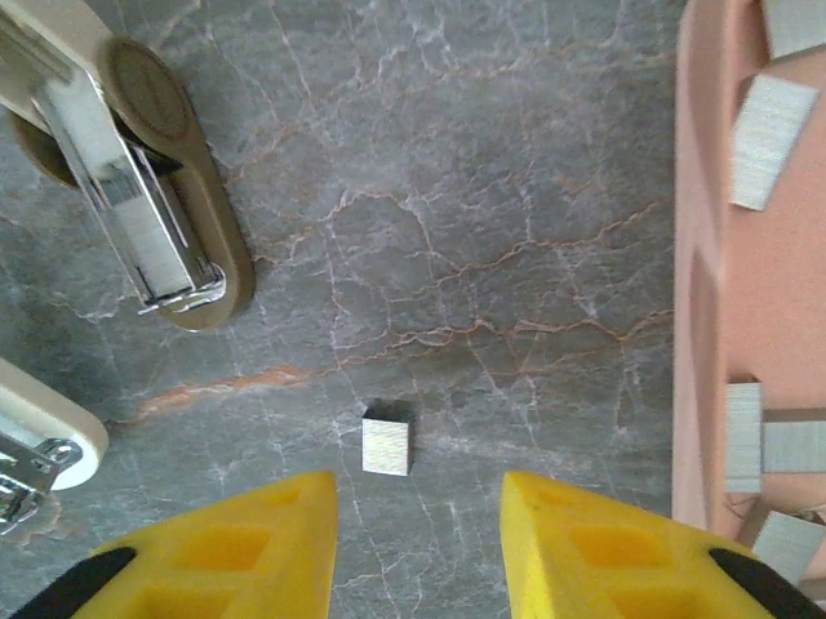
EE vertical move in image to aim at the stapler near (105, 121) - Up.
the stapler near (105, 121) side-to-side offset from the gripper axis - 2.6 inches to the left.
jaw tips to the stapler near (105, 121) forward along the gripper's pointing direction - 1.7 inches.
